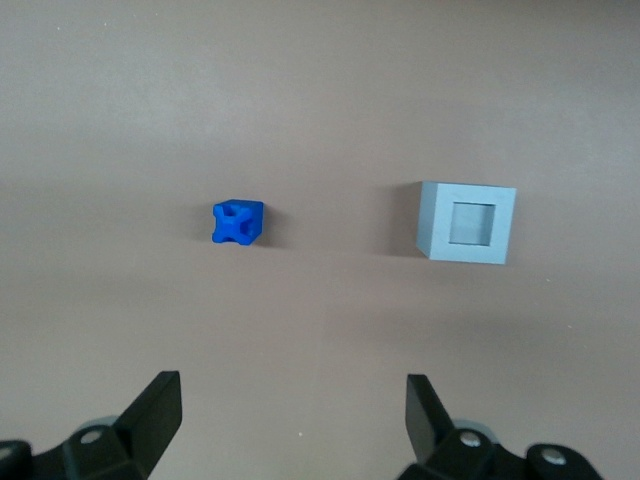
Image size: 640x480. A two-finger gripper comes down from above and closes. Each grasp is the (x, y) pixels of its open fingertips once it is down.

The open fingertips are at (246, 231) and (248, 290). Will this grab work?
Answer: No

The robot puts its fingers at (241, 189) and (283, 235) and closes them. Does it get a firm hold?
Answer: No

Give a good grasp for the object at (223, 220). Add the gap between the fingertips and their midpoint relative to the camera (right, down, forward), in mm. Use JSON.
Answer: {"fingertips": [[231, 250], [241, 195]], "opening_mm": 70, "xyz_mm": [-107, -21, 466]}

